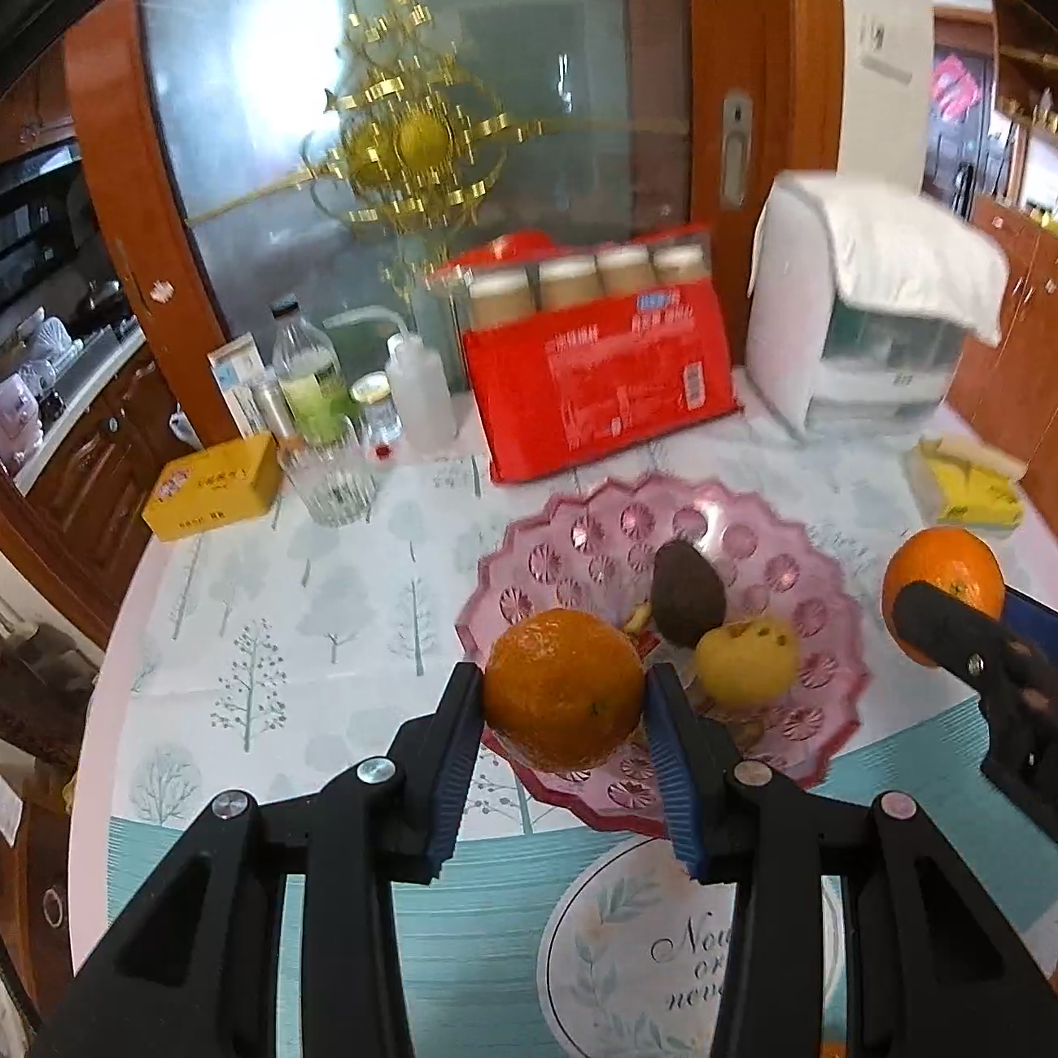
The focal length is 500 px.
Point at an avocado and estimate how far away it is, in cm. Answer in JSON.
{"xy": [688, 592], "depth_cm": 34.7}
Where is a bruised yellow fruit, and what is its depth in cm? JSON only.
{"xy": [747, 662], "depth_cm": 29.0}
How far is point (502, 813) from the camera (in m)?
0.304
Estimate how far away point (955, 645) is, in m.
0.097
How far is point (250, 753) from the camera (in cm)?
33.0
